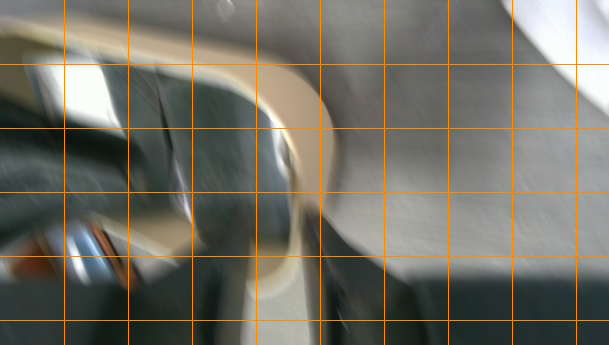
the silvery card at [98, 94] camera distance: 16.4 centimetres
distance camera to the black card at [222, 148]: 16.4 centimetres
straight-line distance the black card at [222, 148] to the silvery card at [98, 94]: 6.1 centimetres
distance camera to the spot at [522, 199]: 14.8 centimetres
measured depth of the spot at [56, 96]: 16.5 centimetres
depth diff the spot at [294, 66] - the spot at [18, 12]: -6.1 centimetres
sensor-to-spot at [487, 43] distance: 13.1 centimetres
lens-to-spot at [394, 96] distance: 15.2 centimetres
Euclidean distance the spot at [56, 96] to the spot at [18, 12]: 11.1 centimetres
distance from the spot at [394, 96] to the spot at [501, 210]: 6.1 centimetres
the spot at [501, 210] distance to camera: 15.4 centimetres
